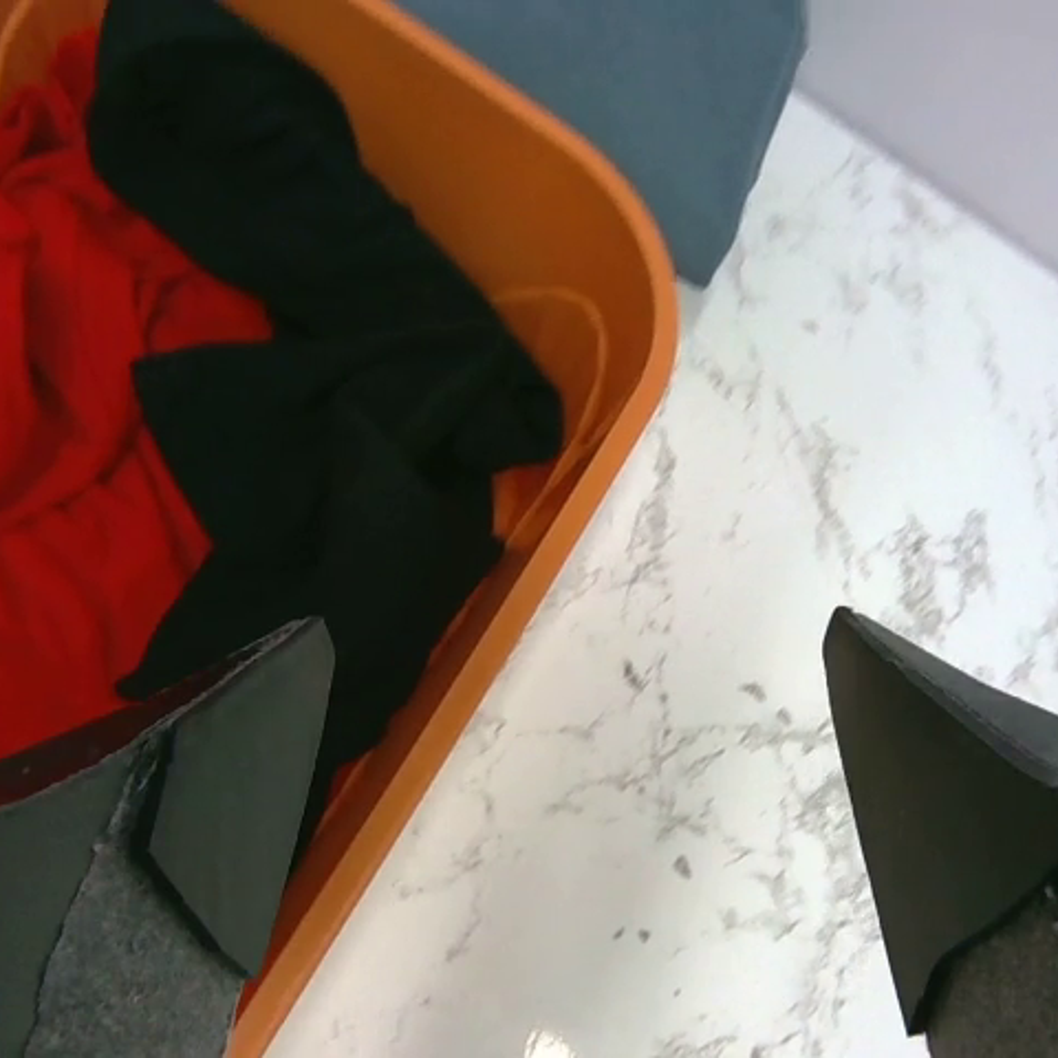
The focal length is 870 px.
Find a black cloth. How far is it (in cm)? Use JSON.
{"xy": [333, 450], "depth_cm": 30.8}
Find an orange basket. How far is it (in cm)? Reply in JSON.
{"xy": [499, 181], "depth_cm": 31.3}
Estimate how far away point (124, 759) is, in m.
0.086
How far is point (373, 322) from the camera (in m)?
0.327
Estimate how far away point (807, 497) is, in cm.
47.7
